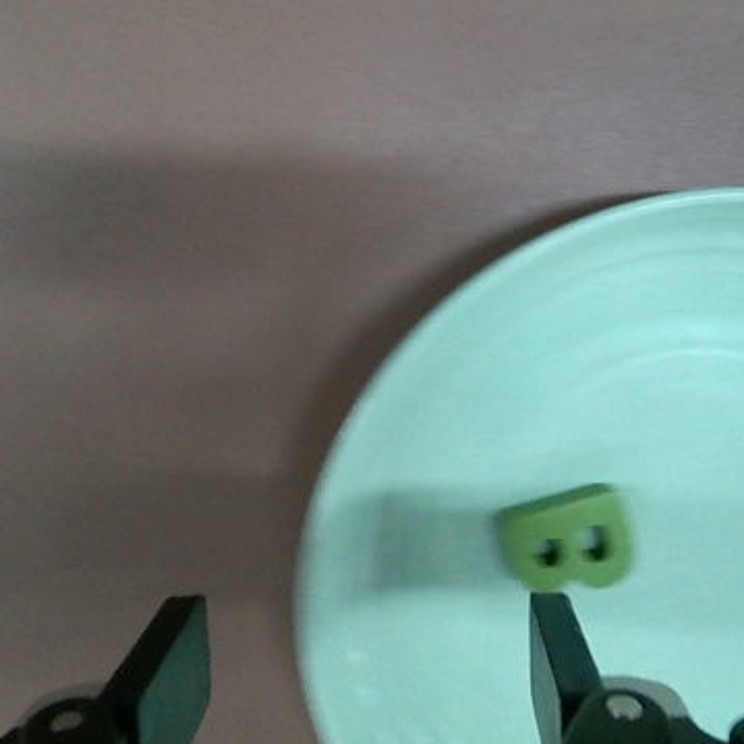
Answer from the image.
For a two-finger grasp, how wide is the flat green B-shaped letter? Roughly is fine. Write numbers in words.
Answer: three centimetres
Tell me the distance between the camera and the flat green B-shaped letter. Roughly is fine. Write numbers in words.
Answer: twenty centimetres
